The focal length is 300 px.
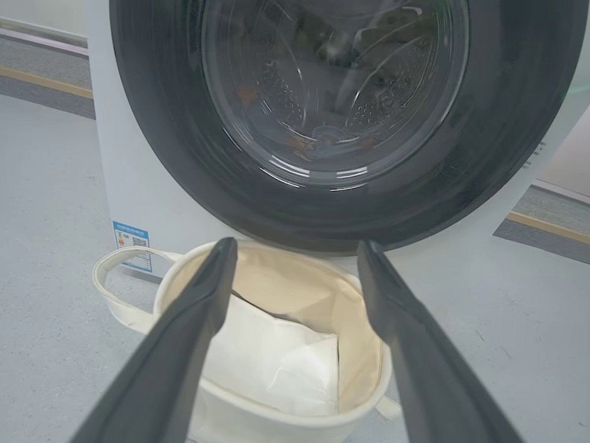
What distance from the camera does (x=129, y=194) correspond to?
50.2 cm

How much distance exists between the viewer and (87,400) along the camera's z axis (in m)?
0.45

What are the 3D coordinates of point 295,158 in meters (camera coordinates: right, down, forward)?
(0.001, -0.090, 0.434)

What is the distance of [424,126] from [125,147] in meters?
0.42

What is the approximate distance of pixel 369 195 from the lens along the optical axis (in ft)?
1.31

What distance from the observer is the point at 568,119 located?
322 millimetres

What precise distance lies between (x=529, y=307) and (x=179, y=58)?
1.02 metres

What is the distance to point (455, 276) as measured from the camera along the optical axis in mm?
479

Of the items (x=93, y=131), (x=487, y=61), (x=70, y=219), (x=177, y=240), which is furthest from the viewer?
(x=93, y=131)

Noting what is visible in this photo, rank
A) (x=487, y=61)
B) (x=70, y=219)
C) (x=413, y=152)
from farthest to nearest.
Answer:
(x=70, y=219) → (x=413, y=152) → (x=487, y=61)

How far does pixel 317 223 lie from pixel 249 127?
166mm

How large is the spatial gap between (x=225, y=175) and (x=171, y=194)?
0.437 ft

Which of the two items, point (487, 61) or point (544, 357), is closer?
point (487, 61)

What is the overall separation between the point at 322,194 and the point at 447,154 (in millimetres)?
162

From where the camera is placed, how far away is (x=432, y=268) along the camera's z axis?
1.570 feet

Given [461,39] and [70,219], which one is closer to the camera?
[461,39]

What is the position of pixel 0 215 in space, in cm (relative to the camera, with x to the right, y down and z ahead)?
(-68.5, -1.5, 70.3)

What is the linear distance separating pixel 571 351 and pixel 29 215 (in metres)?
1.37

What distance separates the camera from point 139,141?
0.44 meters

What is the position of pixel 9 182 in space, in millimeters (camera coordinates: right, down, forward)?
(-757, -104, 801)

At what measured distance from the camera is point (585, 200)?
1.27 meters

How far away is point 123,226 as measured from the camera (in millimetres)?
548
